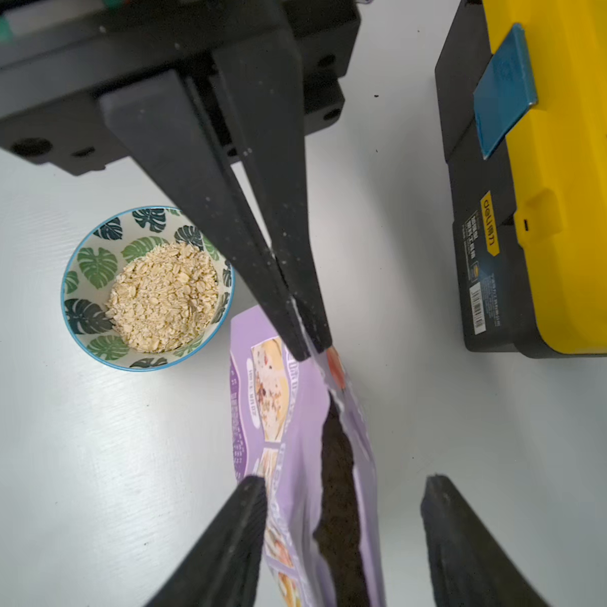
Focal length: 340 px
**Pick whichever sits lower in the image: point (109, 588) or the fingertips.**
Point (109, 588)

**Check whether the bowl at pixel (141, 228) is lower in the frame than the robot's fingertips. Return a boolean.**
False

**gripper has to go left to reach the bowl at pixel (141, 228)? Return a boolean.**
True

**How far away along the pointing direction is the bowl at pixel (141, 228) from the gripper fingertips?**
~21.3 centimeters

